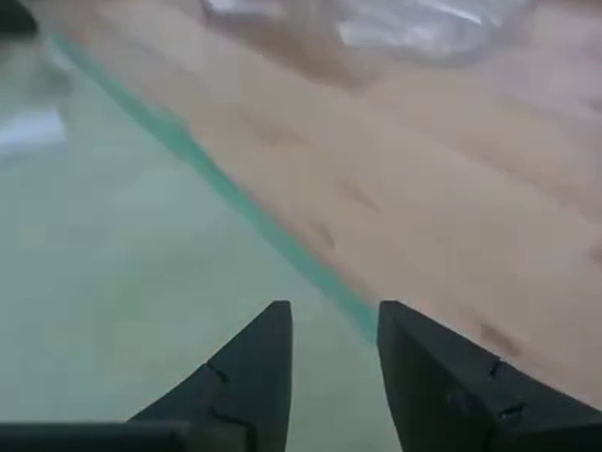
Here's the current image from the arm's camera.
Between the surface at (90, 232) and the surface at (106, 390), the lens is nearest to the surface at (106, 390).
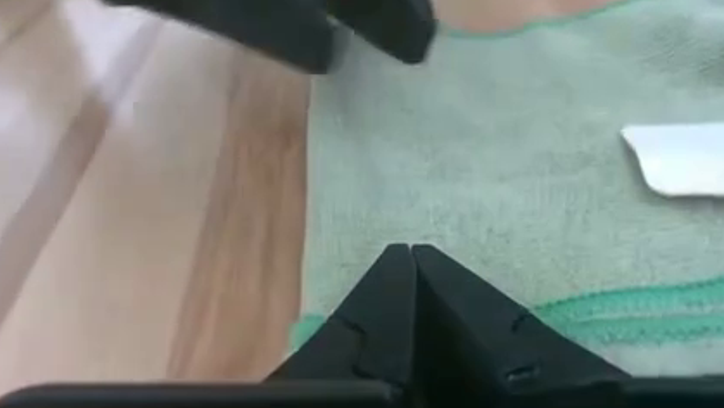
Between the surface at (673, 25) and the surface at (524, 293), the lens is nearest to the surface at (524, 293).
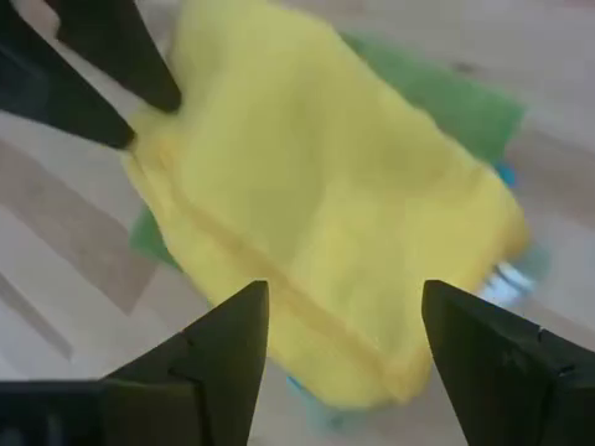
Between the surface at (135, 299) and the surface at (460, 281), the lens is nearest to the surface at (460, 281).
